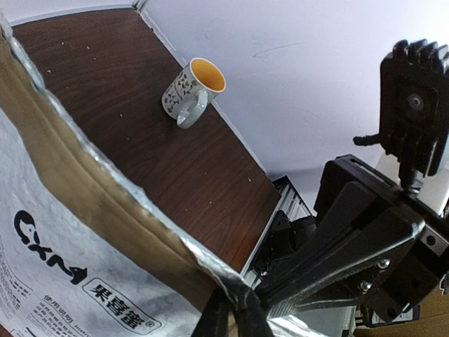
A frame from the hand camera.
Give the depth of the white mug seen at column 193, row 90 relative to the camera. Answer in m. 0.417
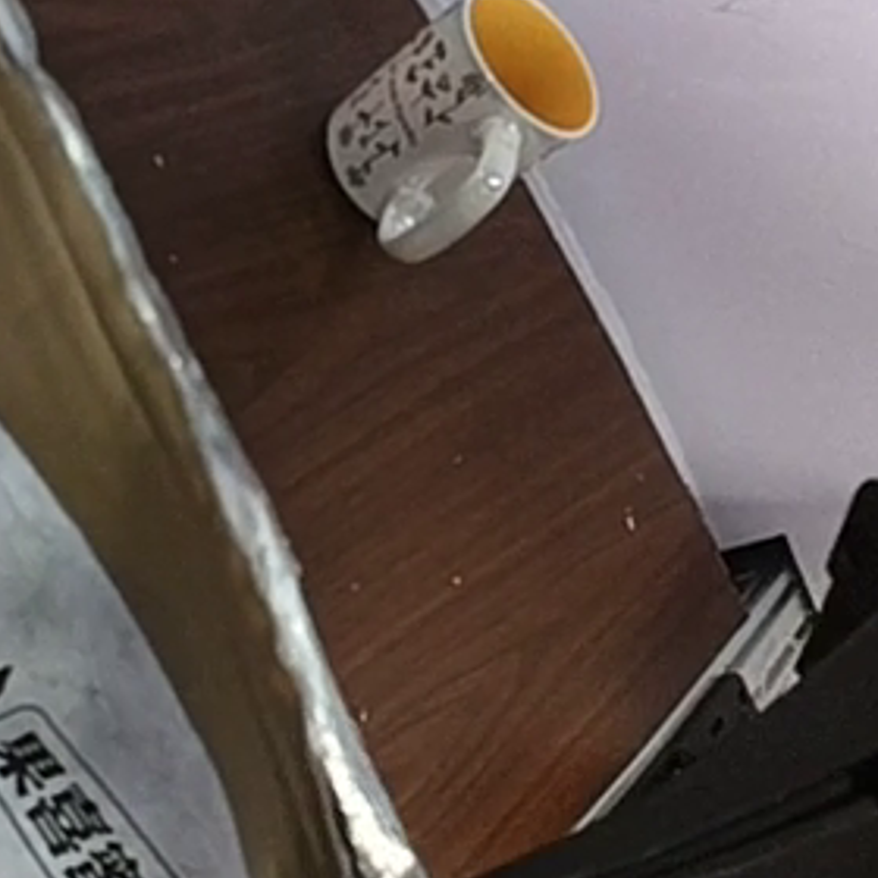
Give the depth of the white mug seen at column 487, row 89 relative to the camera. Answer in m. 0.452
